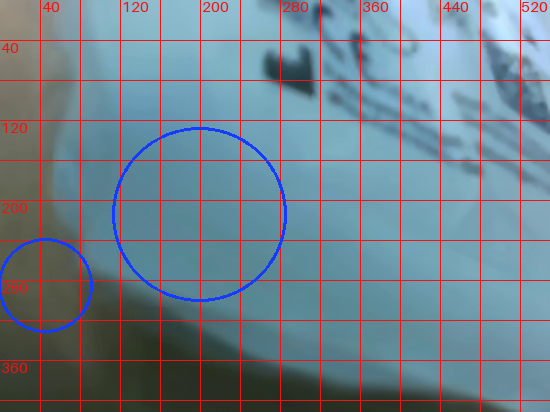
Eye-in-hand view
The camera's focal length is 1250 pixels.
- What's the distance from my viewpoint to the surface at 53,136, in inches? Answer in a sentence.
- In camera coordinates, the surface at 53,136 has a depth of 5.2 inches.
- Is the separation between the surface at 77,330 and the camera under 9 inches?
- Yes
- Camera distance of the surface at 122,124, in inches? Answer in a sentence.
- In this image, the depth of the surface at 122,124 is roughly 3.5 inches.
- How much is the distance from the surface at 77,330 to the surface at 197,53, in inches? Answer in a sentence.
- The vector from the surface at 77,330 to the surface at 197,53 has a length of 1.4 inches.
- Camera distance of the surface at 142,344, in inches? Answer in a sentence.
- The camera is separated from the surface at 142,344 by 4.5 inches.
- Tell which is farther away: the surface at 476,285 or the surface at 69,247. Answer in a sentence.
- Between the surface at 476,285 and the surface at 69,247, the greater distance from the camera belongs to the surface at 69,247.
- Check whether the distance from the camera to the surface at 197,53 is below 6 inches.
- Yes
